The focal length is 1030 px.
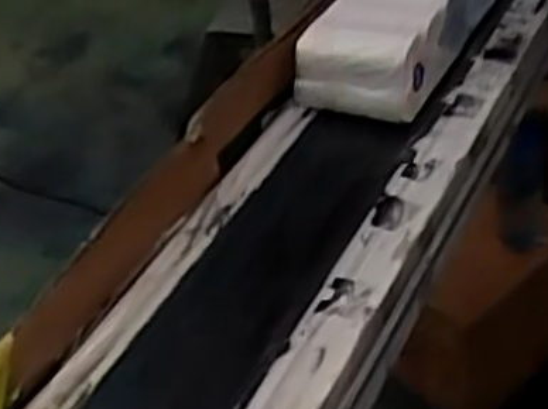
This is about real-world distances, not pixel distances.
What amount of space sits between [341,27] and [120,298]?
38.9 cm

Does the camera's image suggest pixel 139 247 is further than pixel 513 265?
No

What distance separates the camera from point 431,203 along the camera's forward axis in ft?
3.426

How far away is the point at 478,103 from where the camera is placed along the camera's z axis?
1.182 m

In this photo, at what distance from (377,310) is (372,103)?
320mm

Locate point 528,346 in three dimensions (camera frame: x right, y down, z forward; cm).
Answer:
(45.2, 25.3, 181.2)

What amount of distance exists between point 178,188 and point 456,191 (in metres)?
0.288

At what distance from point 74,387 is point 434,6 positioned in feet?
1.977

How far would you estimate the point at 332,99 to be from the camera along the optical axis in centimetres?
117.0

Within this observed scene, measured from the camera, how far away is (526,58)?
1.275m

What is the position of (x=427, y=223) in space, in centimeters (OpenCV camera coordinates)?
(15.3, 1.9, 102.3)

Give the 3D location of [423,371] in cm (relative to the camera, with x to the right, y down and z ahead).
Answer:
(25.3, 28.5, 174.9)

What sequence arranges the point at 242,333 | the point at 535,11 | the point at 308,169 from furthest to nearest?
1. the point at 535,11
2. the point at 308,169
3. the point at 242,333

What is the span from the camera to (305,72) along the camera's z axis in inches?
45.62

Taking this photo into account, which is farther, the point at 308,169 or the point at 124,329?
the point at 308,169

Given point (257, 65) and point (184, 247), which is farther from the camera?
point (257, 65)

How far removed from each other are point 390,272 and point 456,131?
245 mm

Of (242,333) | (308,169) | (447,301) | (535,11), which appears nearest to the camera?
(242,333)

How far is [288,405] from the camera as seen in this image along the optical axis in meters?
0.844

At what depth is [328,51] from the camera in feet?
3.757

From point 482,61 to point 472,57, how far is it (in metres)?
0.060

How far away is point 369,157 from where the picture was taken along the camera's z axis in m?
1.107

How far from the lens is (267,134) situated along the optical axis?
1169 millimetres
